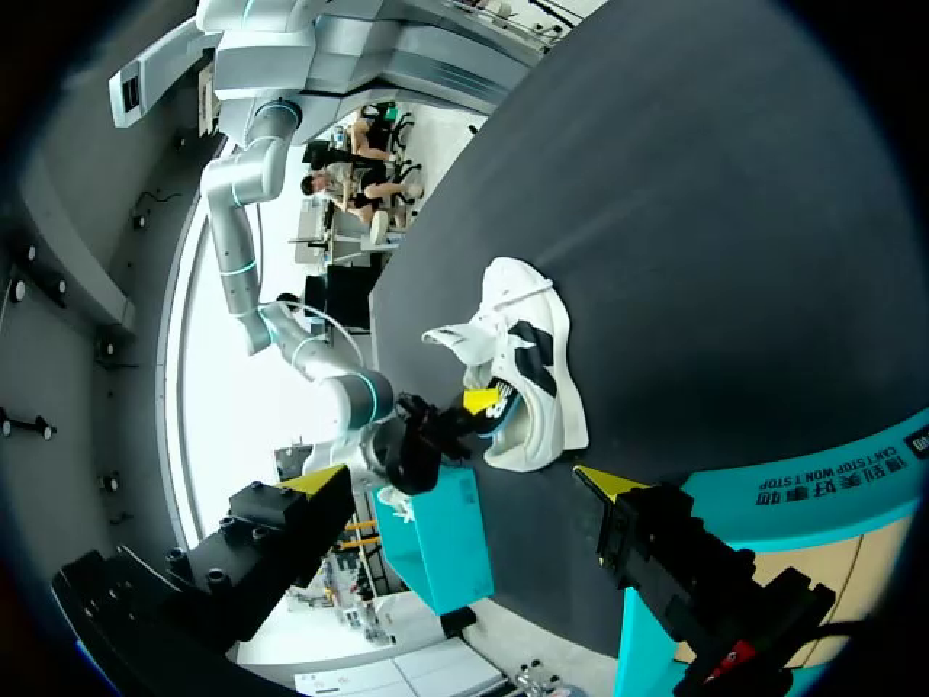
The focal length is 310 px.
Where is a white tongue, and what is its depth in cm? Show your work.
Location: (469, 341)
Opposite edges: (440, 327), (492, 357)
Span in the image = √((492 − 440)² + (357 − 327)²) = 60 px
Physical span ≈ 6.6 cm
Distance from the camera = focal length × physical span ÷ span in the image = 310 × 6.6 ÷ 60 = 34.1 cm
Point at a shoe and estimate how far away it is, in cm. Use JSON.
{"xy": [511, 347], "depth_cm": 35.3}
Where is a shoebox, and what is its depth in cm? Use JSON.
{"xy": [437, 551], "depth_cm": 48.7}
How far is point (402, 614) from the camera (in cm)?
211.0
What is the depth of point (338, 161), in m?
2.424
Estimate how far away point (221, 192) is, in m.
0.398
